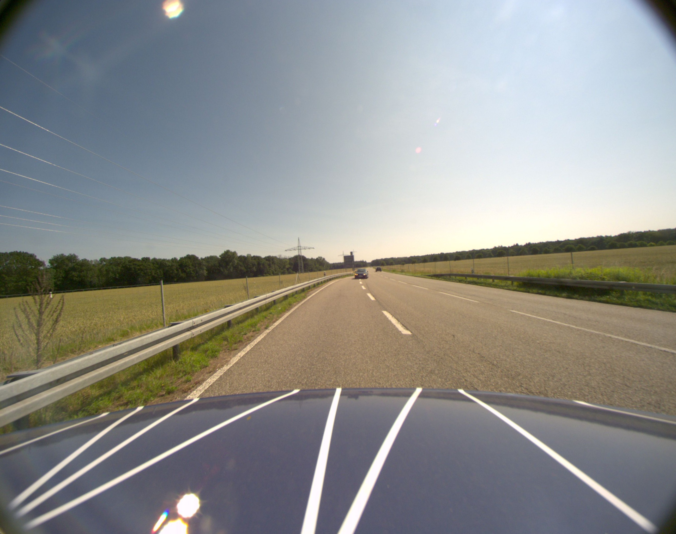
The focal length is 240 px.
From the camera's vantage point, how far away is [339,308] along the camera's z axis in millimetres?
9840

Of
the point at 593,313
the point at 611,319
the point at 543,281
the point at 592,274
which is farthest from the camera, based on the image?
the point at 543,281

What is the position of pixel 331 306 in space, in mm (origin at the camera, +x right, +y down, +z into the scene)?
(-371, 1637, 10516)

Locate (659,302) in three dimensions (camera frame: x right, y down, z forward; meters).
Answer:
(10.85, 1.10, 8.05)

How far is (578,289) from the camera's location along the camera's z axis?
10.8 meters

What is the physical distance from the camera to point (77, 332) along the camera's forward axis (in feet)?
33.6

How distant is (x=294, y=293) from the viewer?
12296mm

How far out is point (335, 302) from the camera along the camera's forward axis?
11.6 m

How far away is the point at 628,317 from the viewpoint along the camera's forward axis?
720 cm

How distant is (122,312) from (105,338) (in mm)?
10350

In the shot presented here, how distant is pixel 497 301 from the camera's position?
1094 centimetres

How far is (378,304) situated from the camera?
1060 cm

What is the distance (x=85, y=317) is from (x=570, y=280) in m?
30.2

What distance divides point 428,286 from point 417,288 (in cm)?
175

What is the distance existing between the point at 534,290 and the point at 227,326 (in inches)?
593

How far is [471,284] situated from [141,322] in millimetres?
21771

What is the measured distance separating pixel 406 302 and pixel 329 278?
19078 millimetres

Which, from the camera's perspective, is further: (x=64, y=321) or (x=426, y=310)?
(x=64, y=321)

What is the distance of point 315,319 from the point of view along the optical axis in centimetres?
797

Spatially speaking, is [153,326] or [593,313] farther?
[153,326]

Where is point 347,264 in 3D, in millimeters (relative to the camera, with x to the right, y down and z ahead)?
(2185, -1354, 62158)

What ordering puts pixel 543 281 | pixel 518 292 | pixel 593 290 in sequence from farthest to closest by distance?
1. pixel 518 292
2. pixel 543 281
3. pixel 593 290

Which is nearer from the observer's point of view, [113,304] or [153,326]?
[153,326]
